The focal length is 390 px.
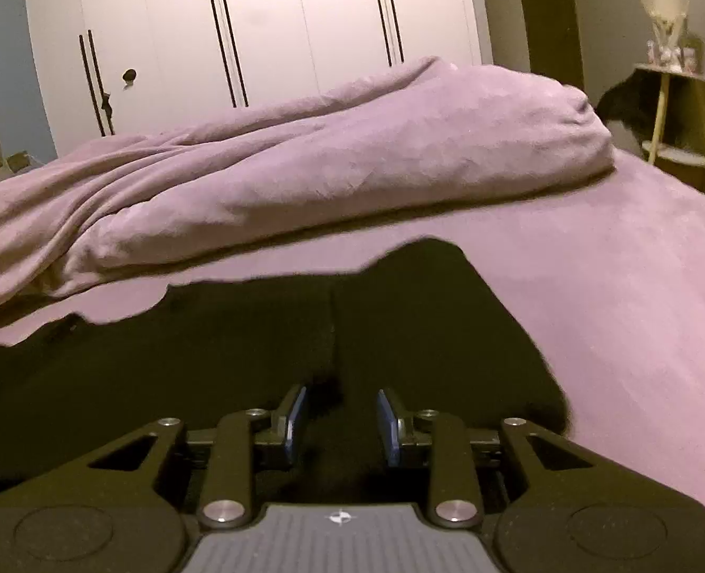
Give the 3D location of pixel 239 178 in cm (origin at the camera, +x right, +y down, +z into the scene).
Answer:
(-13.5, -13.1, 44.7)

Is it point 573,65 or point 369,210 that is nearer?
point 369,210

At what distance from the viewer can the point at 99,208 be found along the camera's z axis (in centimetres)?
47.6

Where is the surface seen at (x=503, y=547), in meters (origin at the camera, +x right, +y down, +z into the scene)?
(0.022, 0.038, 0.045)

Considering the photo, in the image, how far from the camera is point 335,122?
555 mm

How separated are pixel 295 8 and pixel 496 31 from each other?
7.589 ft

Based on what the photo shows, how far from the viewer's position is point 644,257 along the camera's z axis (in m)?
0.279

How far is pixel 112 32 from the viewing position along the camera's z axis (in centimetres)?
148.0

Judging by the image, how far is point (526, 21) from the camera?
2.802m

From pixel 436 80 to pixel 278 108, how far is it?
323mm

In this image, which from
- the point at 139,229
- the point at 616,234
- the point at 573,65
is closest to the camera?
the point at 616,234

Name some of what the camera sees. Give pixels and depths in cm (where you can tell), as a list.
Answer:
- black garment (240, 368)
- bunched purple duvet (308, 157): 43.8 cm

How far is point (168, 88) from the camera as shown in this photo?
5.558 ft

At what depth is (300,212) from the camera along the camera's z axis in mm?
433

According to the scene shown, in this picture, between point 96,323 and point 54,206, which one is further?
point 54,206

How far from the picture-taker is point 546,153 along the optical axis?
413 mm

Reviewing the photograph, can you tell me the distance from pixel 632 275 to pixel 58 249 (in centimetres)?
68.6

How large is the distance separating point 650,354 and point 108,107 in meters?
2.365
